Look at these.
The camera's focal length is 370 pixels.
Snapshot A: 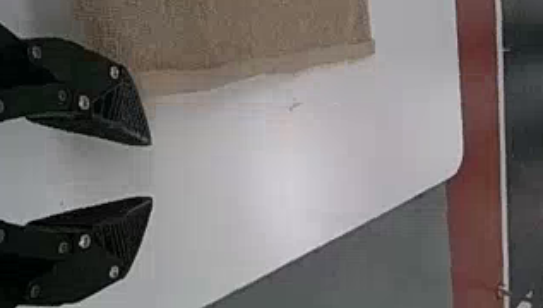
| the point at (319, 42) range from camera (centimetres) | 34.9 |
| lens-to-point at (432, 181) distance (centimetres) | 48.6 |
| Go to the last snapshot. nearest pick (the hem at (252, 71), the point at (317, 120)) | hem at (252, 71) |
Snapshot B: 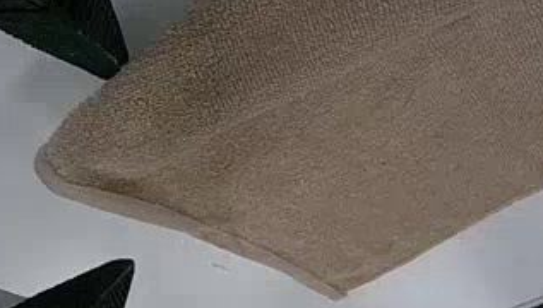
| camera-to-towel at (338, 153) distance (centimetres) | 24.1 |
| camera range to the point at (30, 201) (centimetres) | 24.0 |
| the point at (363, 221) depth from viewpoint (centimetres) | 28.4 |
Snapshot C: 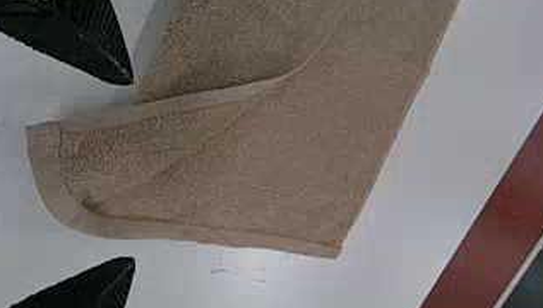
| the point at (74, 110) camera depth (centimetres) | 23.8 |
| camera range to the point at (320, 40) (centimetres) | 28.9 |
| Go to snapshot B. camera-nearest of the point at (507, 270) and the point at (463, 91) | point at (463, 91) |
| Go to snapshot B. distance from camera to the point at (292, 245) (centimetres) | 29.0 |
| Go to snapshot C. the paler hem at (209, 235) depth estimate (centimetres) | 30.2 |
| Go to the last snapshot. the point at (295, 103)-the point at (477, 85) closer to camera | point at (295, 103) |
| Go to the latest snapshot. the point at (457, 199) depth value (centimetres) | 43.5 |
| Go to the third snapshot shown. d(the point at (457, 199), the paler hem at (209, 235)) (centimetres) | 30.4 |
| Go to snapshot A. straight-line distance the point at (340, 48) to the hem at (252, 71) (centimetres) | 11.3 |
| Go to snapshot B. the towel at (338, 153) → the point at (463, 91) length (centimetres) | 8.3 |
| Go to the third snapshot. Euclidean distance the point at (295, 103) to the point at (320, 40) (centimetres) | 5.2 |
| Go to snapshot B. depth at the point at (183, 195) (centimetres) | 24.1 |
